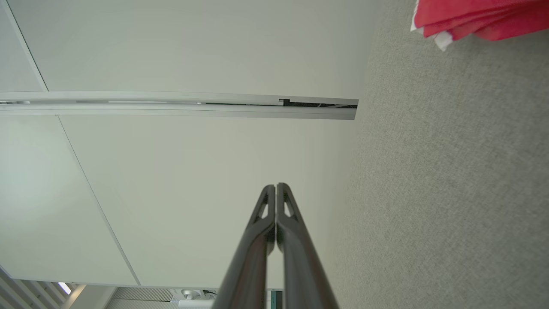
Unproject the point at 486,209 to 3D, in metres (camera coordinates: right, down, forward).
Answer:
(0.131, 0.024, 0.126)

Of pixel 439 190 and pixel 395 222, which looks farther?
pixel 395 222

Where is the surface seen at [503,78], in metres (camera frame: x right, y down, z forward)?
(0.136, -0.055, 0.118)

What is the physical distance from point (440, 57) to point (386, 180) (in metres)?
0.129

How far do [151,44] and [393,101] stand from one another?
24.24 inches

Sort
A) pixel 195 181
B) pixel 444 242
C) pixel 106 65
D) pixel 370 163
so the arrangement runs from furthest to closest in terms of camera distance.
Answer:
pixel 195 181
pixel 106 65
pixel 370 163
pixel 444 242

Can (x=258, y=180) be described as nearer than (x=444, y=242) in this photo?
No

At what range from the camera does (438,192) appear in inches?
6.44

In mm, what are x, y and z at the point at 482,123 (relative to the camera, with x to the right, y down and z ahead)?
(134, -30, 131)

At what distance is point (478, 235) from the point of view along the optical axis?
0.130m

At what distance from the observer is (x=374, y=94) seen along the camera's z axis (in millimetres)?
293

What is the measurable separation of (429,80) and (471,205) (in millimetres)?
110

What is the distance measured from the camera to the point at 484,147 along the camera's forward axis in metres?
0.129

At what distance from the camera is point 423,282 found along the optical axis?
17.3 cm

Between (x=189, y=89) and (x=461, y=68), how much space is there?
618mm

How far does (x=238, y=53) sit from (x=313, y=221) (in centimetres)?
65.5

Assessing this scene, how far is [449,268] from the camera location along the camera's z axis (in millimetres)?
149

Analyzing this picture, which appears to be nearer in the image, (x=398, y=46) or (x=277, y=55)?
(x=398, y=46)

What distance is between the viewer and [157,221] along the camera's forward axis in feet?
2.753

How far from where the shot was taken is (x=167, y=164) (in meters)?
0.725

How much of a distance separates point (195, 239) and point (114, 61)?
682 mm

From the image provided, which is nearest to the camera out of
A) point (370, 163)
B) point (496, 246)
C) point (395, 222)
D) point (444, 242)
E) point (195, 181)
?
point (496, 246)

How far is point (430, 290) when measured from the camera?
16.5 centimetres
